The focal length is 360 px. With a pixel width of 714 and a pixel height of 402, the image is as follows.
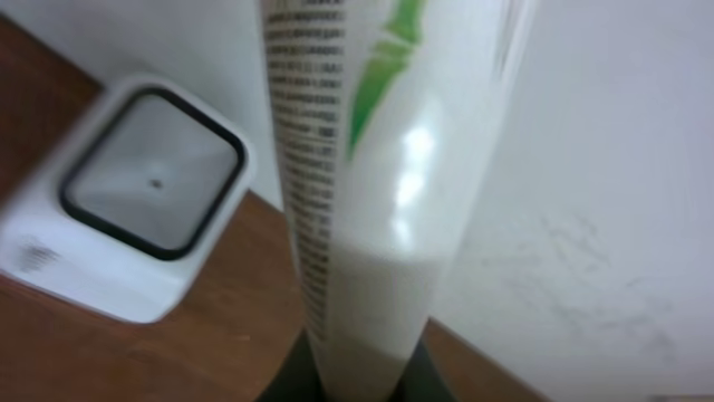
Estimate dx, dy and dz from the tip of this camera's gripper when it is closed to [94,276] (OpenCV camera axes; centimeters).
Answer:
(-13.5, 0.5, 9.2)

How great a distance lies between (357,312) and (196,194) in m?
0.173

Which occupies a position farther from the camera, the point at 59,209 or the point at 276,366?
the point at 276,366

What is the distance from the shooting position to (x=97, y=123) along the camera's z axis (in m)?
0.187

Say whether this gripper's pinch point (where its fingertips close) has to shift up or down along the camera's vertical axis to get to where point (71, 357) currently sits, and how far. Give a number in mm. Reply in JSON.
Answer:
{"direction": "down", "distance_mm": 56}

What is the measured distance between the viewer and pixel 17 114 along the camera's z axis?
233 millimetres

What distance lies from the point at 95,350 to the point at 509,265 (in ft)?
1.030

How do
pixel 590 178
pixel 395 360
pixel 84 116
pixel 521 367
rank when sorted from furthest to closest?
1. pixel 521 367
2. pixel 84 116
3. pixel 590 178
4. pixel 395 360

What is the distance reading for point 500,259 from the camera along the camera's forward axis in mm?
319

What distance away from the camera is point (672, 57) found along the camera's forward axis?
7.00 inches

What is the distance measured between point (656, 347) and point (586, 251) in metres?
0.179

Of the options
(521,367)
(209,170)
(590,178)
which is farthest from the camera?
(521,367)

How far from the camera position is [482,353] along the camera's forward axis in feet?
1.531

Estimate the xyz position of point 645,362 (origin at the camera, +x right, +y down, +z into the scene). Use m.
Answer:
(0.316, 0.176, 0.388)

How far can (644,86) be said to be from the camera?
0.621 feet

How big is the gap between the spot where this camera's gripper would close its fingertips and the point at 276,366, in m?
0.220

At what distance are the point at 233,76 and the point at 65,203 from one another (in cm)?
12.6

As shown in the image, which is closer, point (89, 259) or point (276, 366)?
point (89, 259)

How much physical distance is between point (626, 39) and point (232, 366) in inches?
12.24

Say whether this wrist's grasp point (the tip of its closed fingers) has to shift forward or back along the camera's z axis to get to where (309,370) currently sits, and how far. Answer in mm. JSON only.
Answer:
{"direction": "back", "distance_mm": 31}

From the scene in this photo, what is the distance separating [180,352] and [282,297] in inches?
3.54

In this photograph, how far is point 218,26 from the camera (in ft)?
0.728

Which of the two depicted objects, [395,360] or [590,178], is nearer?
[395,360]

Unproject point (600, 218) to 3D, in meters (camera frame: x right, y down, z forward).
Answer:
(0.178, 0.013, 0.259)

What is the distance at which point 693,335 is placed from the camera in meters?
0.333

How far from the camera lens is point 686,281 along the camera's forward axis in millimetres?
285

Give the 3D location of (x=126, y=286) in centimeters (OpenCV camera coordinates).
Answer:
(-12.1, 4.6, 19.2)
